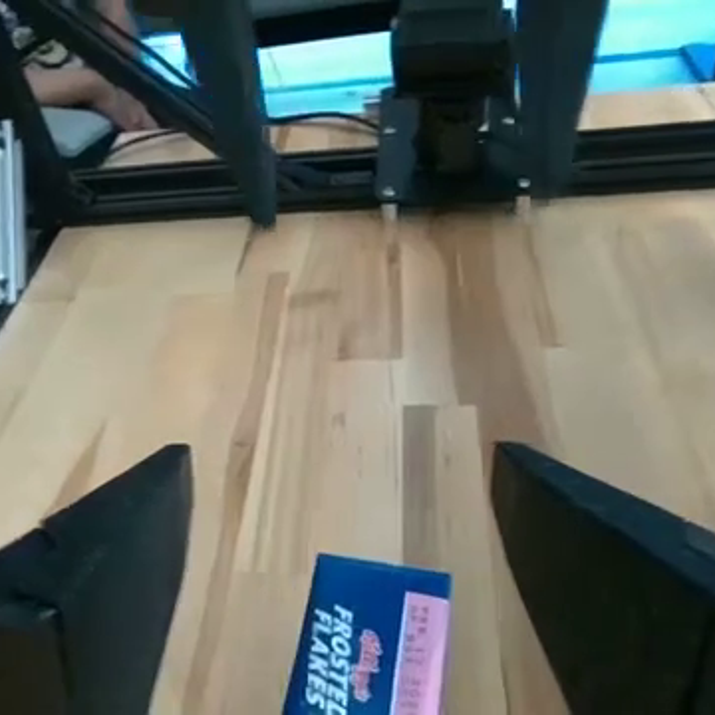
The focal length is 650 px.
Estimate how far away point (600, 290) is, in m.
0.446
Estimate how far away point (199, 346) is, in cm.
46.7
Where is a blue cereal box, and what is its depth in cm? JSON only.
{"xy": [376, 618], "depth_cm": 18.7}
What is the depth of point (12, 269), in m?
0.551
